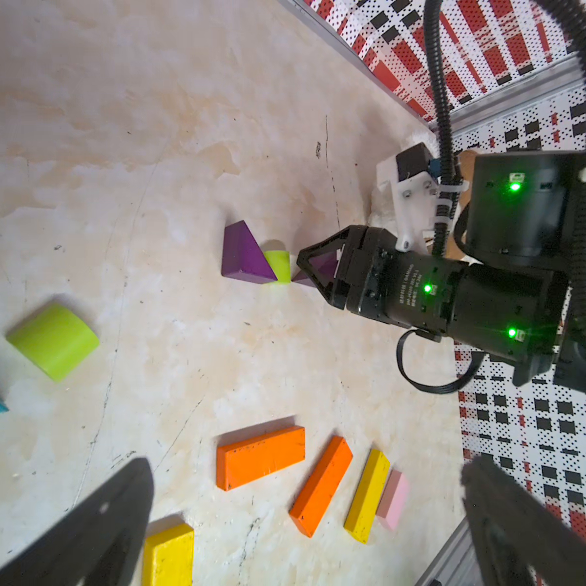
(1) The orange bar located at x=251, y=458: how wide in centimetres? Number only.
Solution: 3.3
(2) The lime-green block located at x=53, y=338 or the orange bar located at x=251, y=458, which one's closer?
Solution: lime-green block
